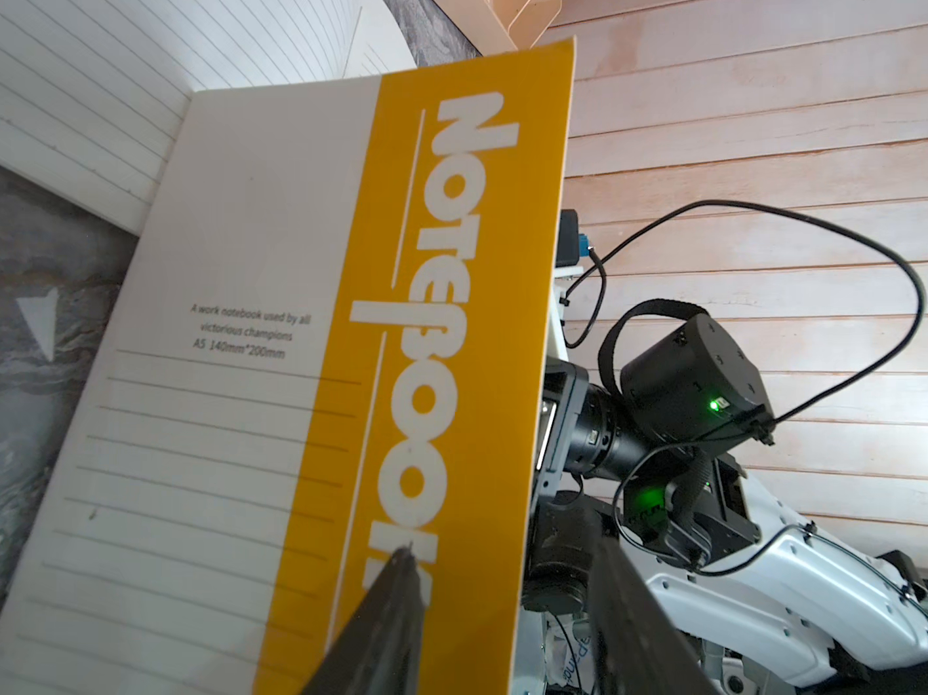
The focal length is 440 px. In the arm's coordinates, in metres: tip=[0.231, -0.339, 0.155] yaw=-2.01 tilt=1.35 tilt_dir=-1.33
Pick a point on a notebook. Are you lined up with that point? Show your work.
Notebook: at (310, 404)
Going straight down, the gripper lands at: (321, 542)
Gap right in the picture ≈ -0.001 m
Gap up in the picture ≈ 0.030 m
Picture right, in the arm's axes = (cos(yaw), sin(yaw)) = (cos(-2.01), sin(-2.01)) = (-0.425, -0.905)
Picture up, in the arm's axes = (-sin(yaw), cos(yaw)) = (0.905, -0.425)
Move = gap right × picture right + gap up × picture up = -0.001 × (-0.425, -0.905) + 0.030 × (0.905, -0.425) = (0.028, -0.012) m
Goal = tip + move = (0.231, -0.339) + (0.028, -0.012) = (0.259, -0.351) m
Distance to move = √(0.028² + (-0.012)²) = 0.030 m
Lined up (within 0.02 m)? 0.030 ≥ 0.02, so no
